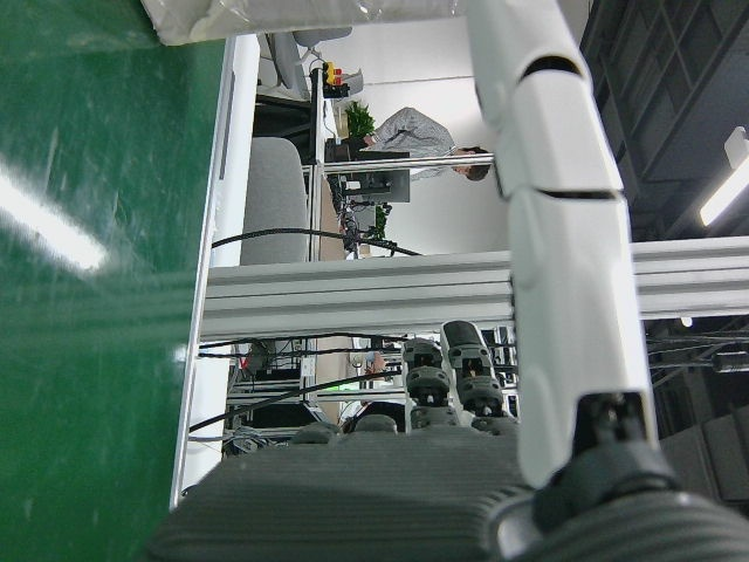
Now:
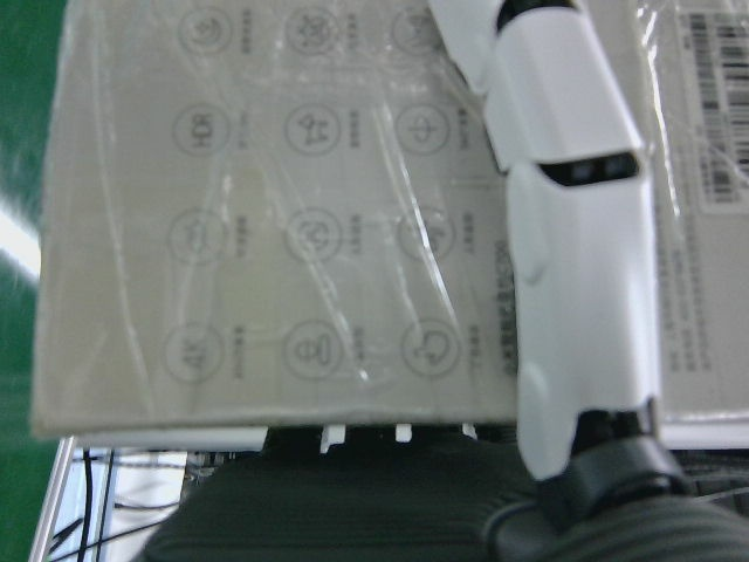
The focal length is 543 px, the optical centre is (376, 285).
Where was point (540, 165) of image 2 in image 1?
moved
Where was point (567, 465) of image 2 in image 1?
moved
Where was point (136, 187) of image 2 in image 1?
out of view
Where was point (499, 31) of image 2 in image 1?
moved
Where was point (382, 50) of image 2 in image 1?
out of view
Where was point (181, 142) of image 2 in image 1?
out of view
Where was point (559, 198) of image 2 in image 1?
moved
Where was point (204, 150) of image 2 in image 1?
out of view
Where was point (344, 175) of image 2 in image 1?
out of view
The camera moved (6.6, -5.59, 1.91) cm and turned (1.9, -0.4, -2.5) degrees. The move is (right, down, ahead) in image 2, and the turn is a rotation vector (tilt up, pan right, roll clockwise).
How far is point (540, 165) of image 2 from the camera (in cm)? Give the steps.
Same point in image 1: it moved, so can't triangulate
Depth by eye ≈ 8.9 cm
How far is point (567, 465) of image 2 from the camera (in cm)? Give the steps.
Same point in image 1: it moved, so can't triangulate
Depth by eye ≈ 8.4 cm
